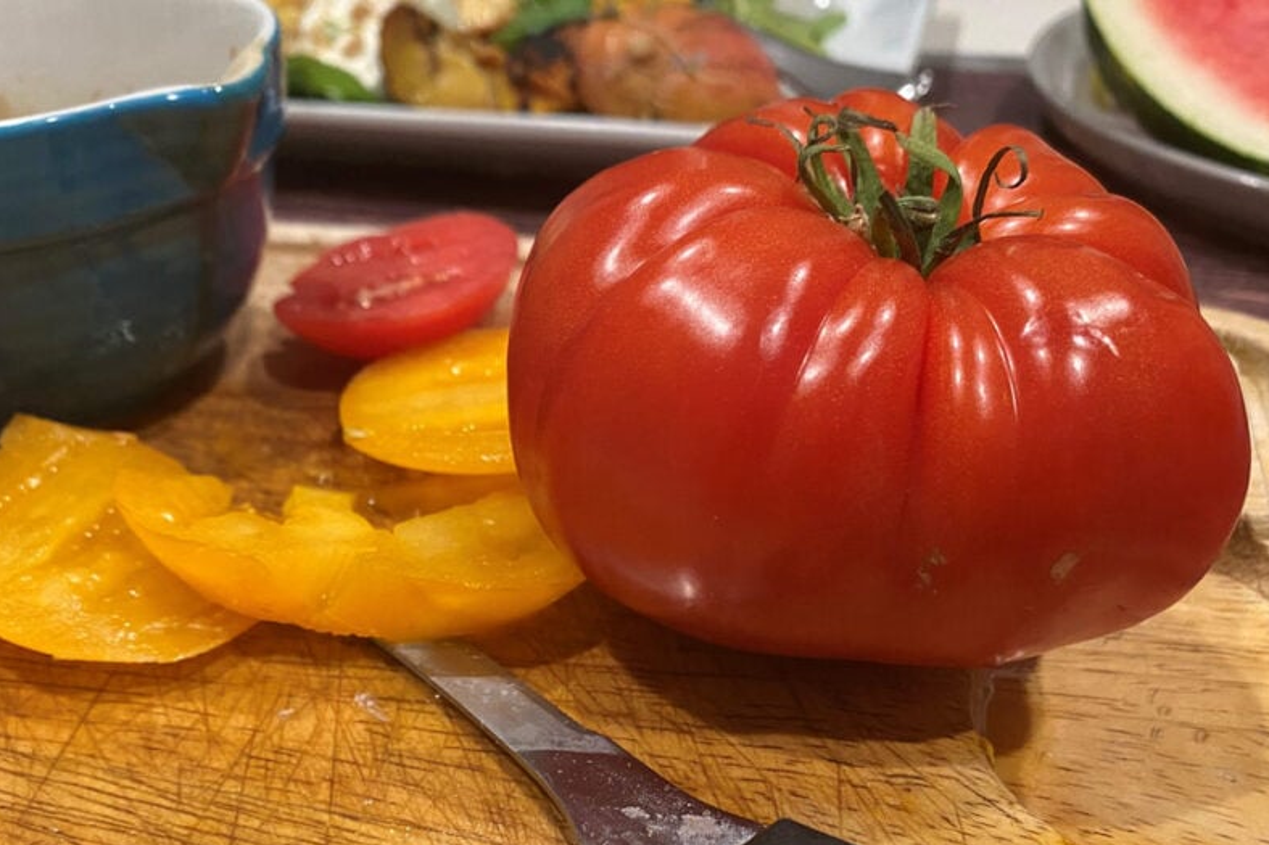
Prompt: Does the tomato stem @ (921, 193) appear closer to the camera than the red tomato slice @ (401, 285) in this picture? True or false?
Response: True

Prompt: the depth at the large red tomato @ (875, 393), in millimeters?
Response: Around 246 millimeters.

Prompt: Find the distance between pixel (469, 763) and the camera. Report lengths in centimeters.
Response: Depth: 27.9 centimeters.

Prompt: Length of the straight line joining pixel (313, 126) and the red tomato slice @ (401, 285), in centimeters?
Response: It's about 14.5 centimeters.

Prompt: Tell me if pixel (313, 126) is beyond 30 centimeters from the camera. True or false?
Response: True

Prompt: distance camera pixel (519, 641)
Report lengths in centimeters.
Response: I'd say 30.2 centimeters.

